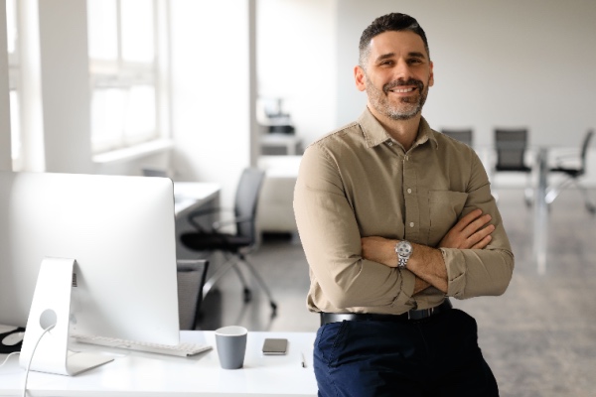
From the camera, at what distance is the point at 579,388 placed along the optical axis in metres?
4.35

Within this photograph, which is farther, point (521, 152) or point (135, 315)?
point (521, 152)

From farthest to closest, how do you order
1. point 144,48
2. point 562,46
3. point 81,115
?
point 562,46 → point 144,48 → point 81,115

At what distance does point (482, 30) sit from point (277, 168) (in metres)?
5.83

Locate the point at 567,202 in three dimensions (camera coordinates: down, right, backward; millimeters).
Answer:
(65, 3923, -11375)

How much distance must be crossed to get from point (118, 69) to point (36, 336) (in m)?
4.66

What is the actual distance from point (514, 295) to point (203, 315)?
2538 millimetres

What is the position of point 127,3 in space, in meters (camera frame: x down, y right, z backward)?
(-1.76, -1.53, -7.04)

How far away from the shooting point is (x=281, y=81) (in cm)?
1345

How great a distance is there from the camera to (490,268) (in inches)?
90.2

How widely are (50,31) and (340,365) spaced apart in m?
3.22

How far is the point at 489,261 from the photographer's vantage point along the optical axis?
7.57 feet

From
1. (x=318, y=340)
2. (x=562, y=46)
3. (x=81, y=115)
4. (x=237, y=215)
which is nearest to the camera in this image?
(x=318, y=340)

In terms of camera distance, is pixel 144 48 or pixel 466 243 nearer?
pixel 466 243

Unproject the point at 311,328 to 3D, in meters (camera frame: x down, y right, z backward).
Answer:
(0.88, 0.09, -5.34)

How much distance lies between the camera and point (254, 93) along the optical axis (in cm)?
818

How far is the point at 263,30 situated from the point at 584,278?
8.02 m

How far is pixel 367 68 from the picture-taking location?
2.35 m

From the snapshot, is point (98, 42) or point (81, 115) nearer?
point (81, 115)

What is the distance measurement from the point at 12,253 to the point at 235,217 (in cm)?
378

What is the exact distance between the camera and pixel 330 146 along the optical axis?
2.29 metres

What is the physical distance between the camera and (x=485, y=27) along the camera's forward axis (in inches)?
512

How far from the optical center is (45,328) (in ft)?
7.47
